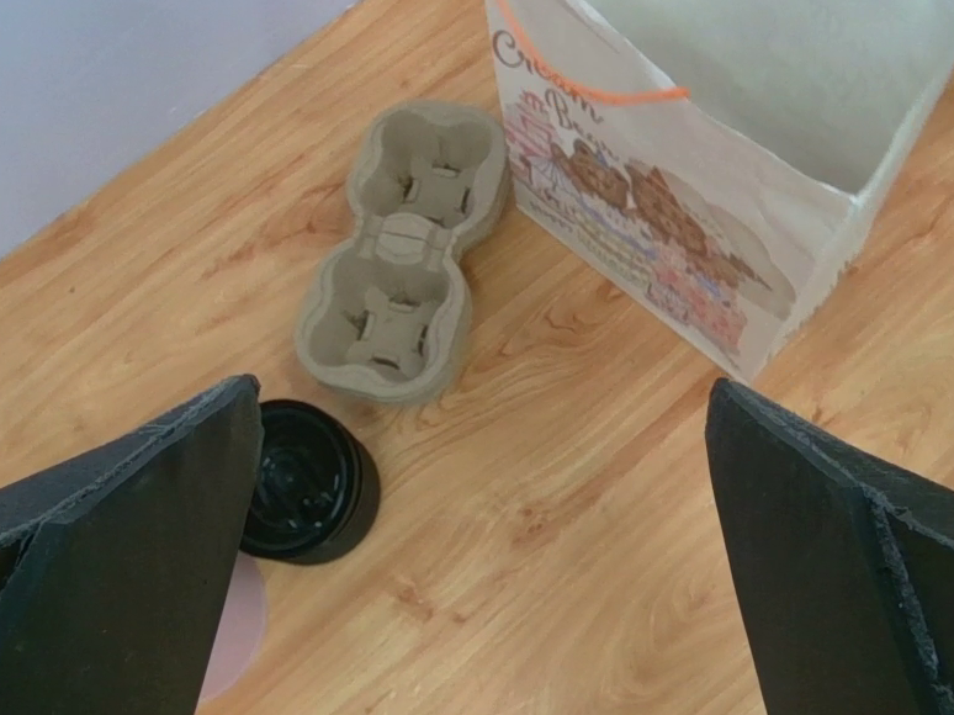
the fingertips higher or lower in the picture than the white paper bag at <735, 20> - lower
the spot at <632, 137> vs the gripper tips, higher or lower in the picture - higher
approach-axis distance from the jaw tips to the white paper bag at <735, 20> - 287 millimeters
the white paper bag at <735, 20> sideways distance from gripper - 124 millimeters right
